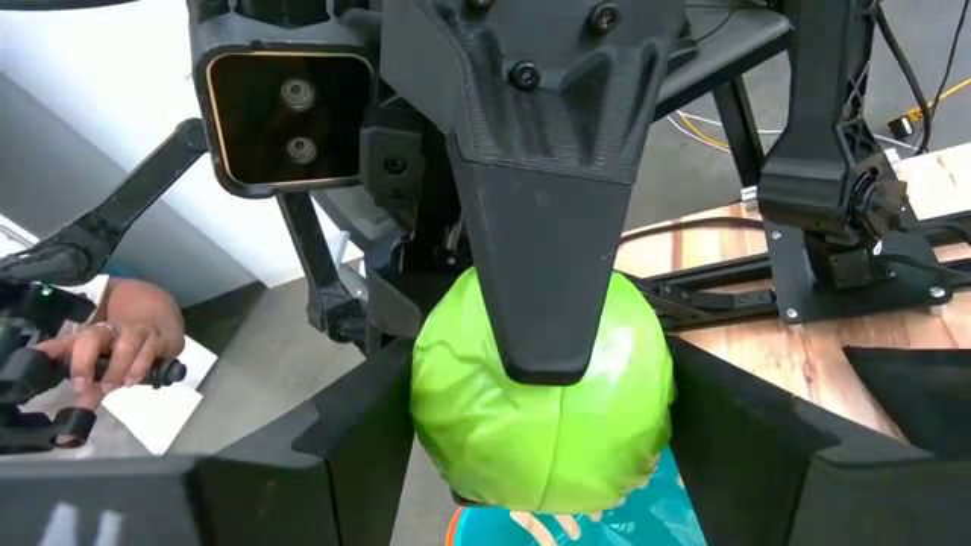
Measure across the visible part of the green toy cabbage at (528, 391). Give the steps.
True span ≈ 4.8 cm
Edges: (411, 389), (672, 395)
Span in pixels = √((672 - 411)² + (395 - 389)²) = 261 px
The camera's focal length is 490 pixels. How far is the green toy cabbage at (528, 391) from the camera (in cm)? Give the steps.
Distance = focal length × true span / span in pixels = 490 × 4.8 / 261 = 9.0 cm
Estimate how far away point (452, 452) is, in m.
0.09
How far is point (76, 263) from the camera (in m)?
0.41
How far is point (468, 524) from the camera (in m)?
0.42
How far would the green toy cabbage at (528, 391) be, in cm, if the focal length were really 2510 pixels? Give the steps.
Distance = focal length × true span / span in pixels = 2510 × 4.8 / 261 = 46.2 cm
